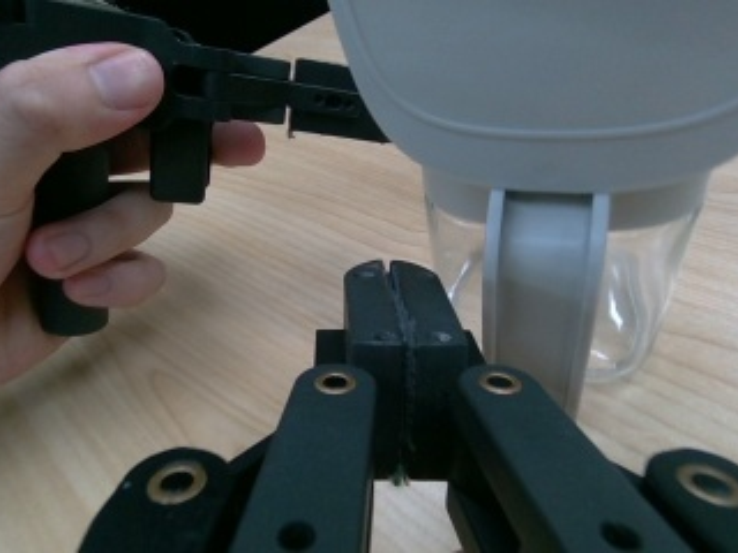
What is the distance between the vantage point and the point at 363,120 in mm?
173

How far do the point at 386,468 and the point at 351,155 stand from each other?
0.245 m

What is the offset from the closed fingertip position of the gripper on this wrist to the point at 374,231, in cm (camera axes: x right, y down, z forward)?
(-0.1, -2.8, 13.4)

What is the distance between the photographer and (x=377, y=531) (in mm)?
146

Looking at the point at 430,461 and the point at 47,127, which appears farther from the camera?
the point at 47,127

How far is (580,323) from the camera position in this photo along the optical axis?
8.9 cm

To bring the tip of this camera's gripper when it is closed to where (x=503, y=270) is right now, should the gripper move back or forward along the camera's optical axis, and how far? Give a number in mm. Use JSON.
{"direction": "back", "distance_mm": 23}

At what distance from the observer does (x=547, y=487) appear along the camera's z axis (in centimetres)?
5.3

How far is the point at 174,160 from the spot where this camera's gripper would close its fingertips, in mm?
93

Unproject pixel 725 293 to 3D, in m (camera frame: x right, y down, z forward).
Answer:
(0.128, 0.006, 0.185)

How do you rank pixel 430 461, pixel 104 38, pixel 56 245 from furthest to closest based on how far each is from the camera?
pixel 56 245 > pixel 104 38 > pixel 430 461

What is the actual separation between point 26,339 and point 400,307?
6.16 inches

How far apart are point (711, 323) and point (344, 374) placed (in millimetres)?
159

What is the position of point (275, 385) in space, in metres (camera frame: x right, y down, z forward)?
(-0.036, 0.042, 0.189)

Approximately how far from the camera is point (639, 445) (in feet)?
0.496

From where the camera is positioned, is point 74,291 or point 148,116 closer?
point 148,116

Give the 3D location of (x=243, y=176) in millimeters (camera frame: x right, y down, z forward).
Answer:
(-78, -62, 309)

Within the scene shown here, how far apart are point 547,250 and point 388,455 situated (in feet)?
0.171

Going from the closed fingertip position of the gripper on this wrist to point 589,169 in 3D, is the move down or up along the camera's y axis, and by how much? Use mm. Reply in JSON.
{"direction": "up", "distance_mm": 27}

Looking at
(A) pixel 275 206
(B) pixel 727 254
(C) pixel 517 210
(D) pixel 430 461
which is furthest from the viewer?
(A) pixel 275 206

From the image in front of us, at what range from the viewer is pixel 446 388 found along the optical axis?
8.0cm

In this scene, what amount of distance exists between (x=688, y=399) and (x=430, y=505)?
8.7cm

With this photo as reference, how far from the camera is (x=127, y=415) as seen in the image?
0.190 m

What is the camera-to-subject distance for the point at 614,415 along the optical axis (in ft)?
0.521

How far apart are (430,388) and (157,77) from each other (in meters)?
0.105

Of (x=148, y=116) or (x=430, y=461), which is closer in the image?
(x=430, y=461)

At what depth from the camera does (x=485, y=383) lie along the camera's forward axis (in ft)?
0.241
